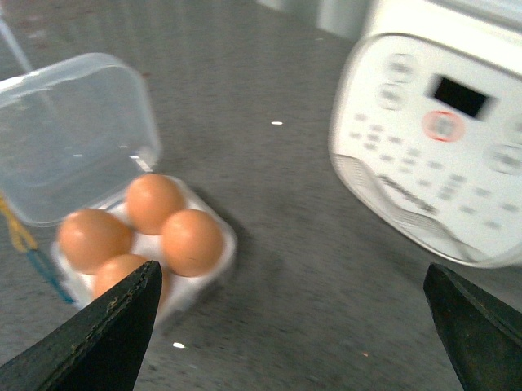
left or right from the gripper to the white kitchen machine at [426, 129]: Right.
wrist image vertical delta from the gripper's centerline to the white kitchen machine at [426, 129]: Up 0.9 cm.
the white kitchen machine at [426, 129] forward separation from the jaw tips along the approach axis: 11.2 cm.
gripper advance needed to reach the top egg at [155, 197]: 12.2 cm.
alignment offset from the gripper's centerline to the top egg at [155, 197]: Left 8.3 cm and down 4.3 cm.
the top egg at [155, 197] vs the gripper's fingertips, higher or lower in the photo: Higher.
